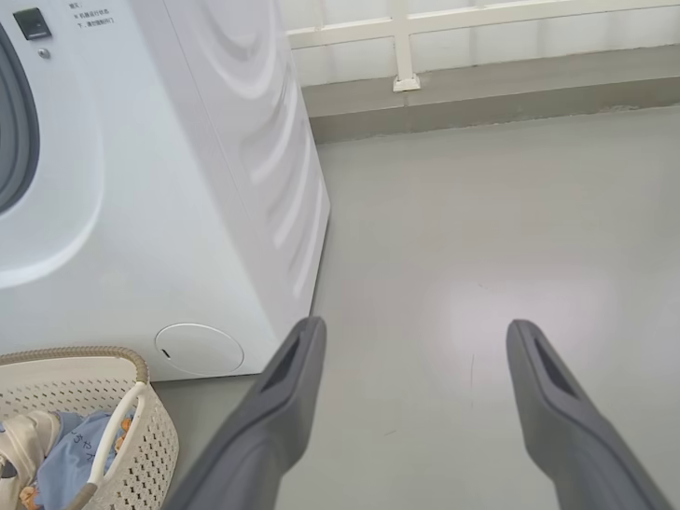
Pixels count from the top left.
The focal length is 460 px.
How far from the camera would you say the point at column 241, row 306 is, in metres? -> 0.549 metres
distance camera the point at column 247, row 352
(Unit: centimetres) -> 60.6 centimetres
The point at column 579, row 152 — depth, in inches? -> 37.2 inches
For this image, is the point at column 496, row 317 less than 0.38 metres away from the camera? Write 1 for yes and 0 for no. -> 0
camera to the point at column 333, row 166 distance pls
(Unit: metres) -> 1.120 metres
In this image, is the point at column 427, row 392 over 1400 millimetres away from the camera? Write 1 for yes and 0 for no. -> 0
